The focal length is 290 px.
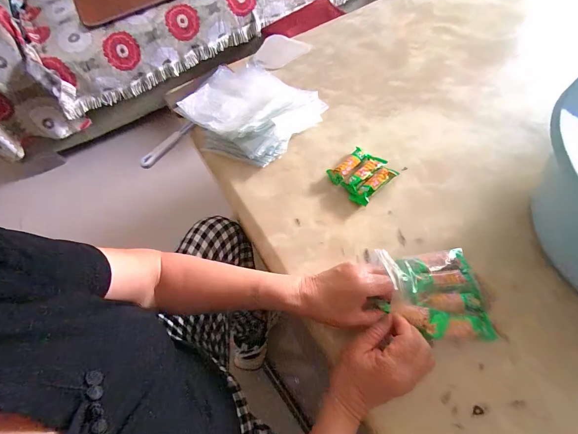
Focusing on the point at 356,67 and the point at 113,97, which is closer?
the point at 356,67

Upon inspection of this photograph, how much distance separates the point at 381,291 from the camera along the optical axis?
323 mm

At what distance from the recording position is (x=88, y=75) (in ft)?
3.116

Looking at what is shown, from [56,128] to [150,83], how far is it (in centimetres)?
36.1

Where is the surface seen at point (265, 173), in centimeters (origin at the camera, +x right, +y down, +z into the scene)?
(-4.2, -7.7, 51.4)

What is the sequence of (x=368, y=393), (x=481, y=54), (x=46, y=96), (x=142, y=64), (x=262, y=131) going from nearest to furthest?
1. (x=368, y=393)
2. (x=262, y=131)
3. (x=481, y=54)
4. (x=46, y=96)
5. (x=142, y=64)

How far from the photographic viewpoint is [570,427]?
33.2 cm

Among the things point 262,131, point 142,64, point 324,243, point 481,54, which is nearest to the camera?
point 324,243

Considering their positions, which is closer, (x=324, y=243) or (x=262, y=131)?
(x=324, y=243)

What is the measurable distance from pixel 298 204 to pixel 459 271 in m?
0.252

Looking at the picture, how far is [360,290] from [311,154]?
0.962 ft

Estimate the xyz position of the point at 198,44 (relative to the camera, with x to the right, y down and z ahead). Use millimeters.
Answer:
(-332, -632, 1072)

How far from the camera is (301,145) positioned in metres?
0.543

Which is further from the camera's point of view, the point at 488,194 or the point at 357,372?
the point at 488,194

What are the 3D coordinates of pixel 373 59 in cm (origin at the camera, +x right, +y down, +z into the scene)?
(19.2, -35.8, 66.9)

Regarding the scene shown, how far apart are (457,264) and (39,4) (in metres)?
1.495

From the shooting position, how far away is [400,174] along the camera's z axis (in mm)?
494

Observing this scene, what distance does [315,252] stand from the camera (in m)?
0.438

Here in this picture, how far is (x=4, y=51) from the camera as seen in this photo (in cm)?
83.3

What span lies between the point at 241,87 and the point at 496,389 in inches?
23.88

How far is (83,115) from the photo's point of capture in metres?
1.040

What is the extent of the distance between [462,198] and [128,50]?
1.098 m

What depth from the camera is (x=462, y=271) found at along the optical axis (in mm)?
383
